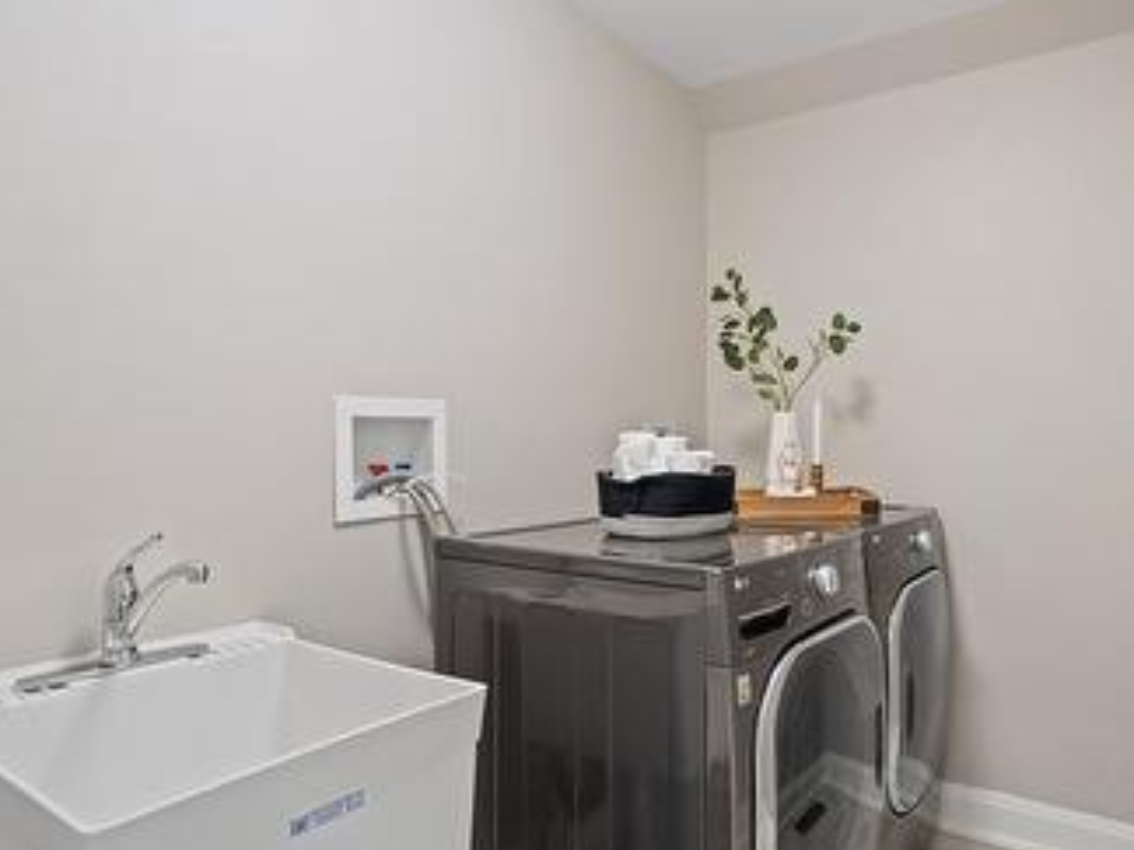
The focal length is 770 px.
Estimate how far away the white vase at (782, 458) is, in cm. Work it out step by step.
Edges: (788, 411), (785, 496)
Real span ≈ 23.8 cm
Apparent span = √((788 − 785)² + (496 − 411)²) = 85 px
Distance from the camera = focal length × real span / apparent span = 770 × 23.8 / 85 = 215.6 cm
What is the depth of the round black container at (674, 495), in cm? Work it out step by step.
Edges: (597, 497), (735, 490)
Real span ≈ 29.5 cm
Apparent span = √((735 − 597)² + (497 − 490)²) = 138 px
Distance from the camera = focal length × real span / apparent span = 770 × 29.5 / 138 = 164.6 cm
